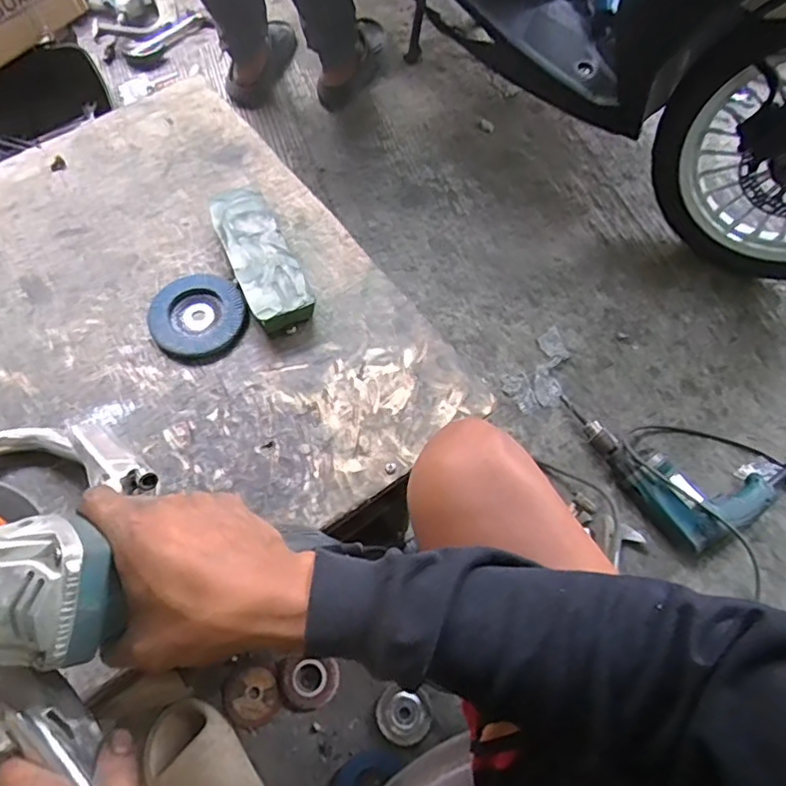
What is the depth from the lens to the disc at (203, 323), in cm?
57.9
